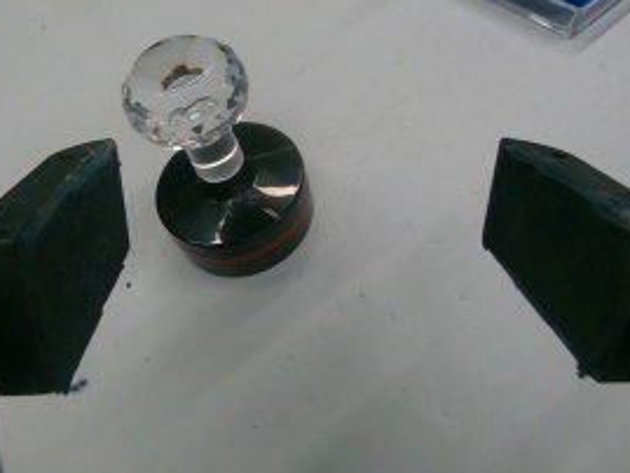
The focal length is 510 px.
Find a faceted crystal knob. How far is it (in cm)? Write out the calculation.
Pixel: (186, 80)
Opposite edges: (165, 146), (233, 51)
Span in pixels = sqrt((233 - 165)^2 + (146 - 51)^2) = 117 px
Real span: about 3.2 cm
Distance from the camera = focal length * real span / span in pixels = 510 * 3.2 / 117 = 13.9 cm
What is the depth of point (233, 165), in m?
0.158
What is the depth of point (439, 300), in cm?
15.9
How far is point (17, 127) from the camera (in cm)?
24.7
